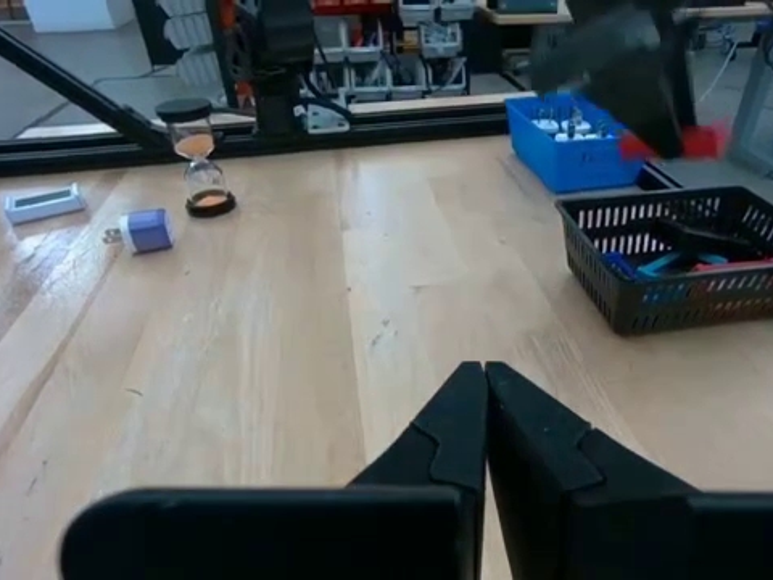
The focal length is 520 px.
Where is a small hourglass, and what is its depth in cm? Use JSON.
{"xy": [182, 113], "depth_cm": 44.4}
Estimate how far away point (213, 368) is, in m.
0.325
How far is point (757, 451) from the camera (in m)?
0.263
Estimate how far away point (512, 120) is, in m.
0.574
